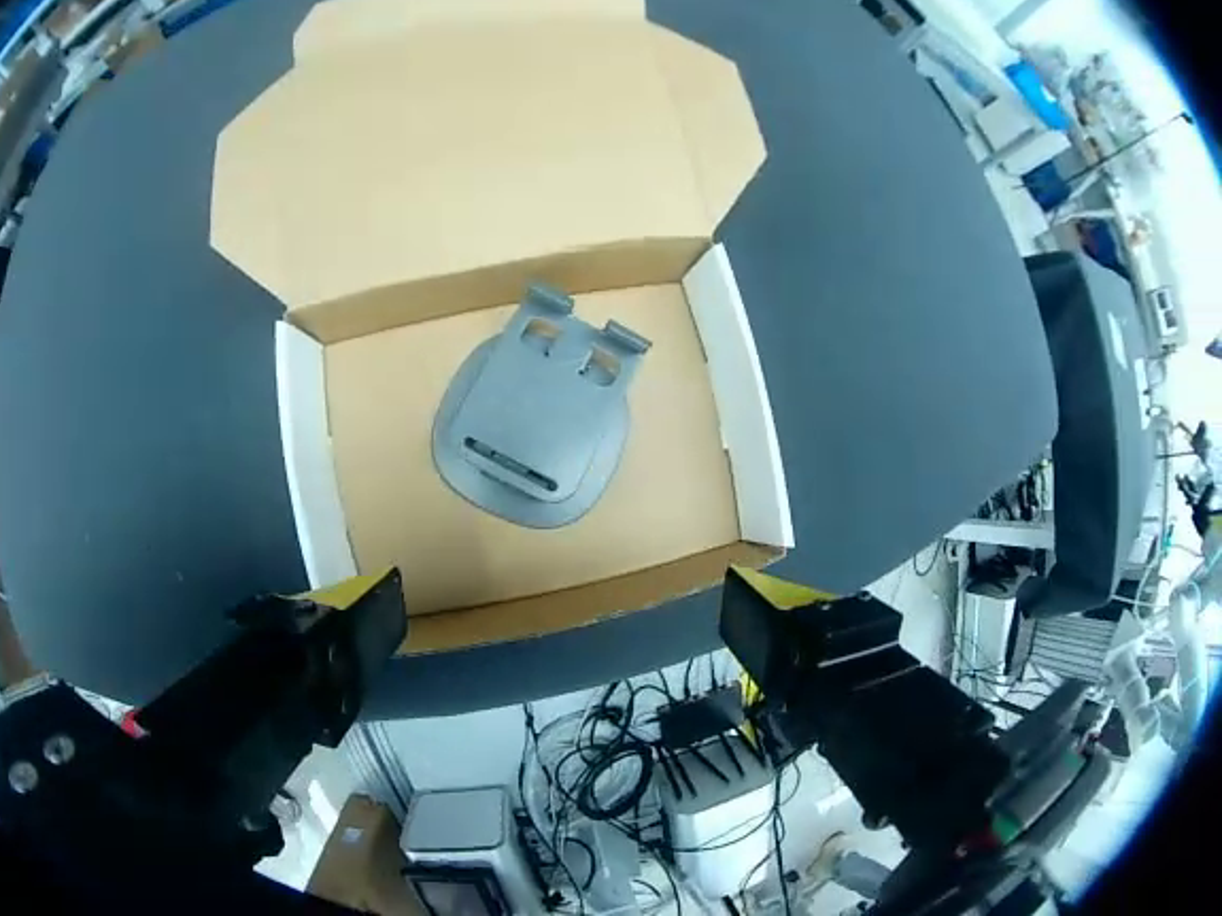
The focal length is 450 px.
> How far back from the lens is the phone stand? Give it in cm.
19.5
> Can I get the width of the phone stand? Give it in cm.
8.7
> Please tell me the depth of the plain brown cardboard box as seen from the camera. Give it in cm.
17.3
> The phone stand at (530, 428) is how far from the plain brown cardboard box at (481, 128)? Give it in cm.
14.2
